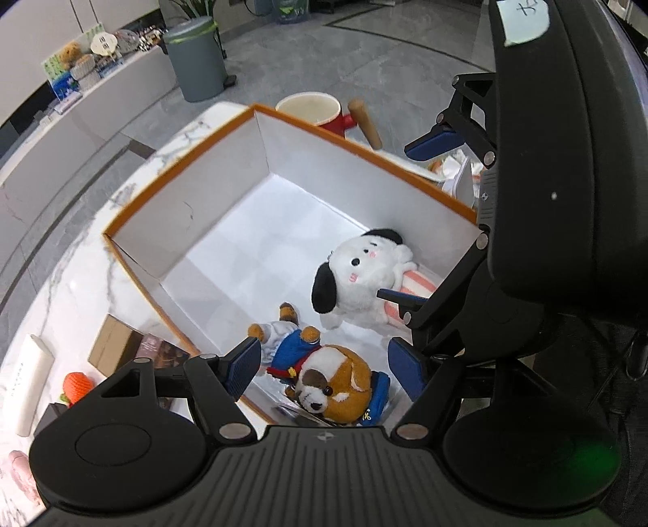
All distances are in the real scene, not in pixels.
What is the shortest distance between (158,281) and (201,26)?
124.1cm

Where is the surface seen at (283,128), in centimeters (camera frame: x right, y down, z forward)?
(-4.5, -15.4, 29.7)

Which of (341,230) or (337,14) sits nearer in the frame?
(341,230)

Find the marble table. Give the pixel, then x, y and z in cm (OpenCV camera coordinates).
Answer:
(73,283), at (-37.4, 1.6, 33.5)

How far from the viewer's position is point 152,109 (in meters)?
1.233

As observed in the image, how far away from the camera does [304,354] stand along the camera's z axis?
23.9 centimetres

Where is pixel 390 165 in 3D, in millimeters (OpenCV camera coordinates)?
(55, -92, 245)

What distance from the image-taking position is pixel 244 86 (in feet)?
4.090

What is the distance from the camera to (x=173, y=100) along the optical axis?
1.247 metres

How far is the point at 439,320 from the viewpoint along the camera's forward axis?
0.509 ft

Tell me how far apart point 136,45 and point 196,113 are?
0.660 m

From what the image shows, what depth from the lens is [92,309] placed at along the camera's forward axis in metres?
0.316

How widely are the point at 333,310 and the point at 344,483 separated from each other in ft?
0.769

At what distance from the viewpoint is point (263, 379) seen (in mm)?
279

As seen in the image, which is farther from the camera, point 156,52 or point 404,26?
point 404,26

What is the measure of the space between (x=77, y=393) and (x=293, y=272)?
0.975ft

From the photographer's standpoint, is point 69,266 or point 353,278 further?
point 69,266

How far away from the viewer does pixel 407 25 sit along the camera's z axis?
170.2 cm

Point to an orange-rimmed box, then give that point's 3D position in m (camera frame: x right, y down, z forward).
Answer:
(178, 170), at (-0.146, -0.102, 0.265)
